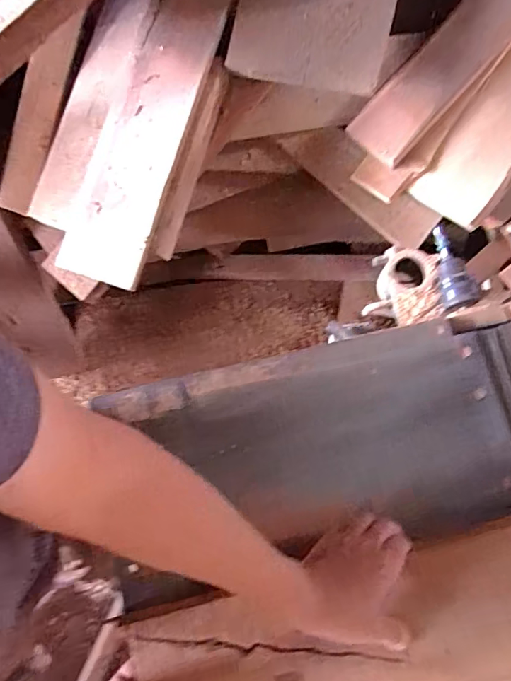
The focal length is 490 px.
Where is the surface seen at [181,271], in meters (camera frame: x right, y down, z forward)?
(-0.189, -0.177, 1.267)

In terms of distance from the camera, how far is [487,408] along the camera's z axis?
59.1 centimetres

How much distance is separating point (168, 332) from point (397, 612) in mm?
937

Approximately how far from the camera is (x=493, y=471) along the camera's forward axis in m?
0.57

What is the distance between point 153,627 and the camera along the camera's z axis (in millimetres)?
497

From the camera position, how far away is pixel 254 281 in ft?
4.17

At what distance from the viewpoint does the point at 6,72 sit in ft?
2.28

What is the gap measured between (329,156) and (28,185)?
597mm

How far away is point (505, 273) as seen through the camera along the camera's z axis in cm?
108.3

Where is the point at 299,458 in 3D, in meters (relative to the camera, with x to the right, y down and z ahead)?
(0.053, 0.144, 0.593)

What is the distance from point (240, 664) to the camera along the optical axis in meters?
0.48

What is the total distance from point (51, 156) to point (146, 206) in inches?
8.76

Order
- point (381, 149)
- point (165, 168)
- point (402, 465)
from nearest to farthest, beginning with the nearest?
point (402, 465)
point (165, 168)
point (381, 149)

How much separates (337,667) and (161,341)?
3.059 ft

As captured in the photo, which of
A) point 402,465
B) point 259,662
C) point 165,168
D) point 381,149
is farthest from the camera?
point 381,149

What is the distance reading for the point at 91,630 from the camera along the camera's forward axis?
1.06m

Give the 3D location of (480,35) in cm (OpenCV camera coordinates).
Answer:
(45.0, -60.9, 96.8)

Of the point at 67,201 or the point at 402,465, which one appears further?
the point at 67,201

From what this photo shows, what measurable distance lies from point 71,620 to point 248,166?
1.06 metres

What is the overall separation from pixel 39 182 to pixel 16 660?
967 millimetres

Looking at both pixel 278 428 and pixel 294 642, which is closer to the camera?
pixel 294 642

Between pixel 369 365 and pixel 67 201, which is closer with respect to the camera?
pixel 369 365

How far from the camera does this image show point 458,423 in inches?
23.08
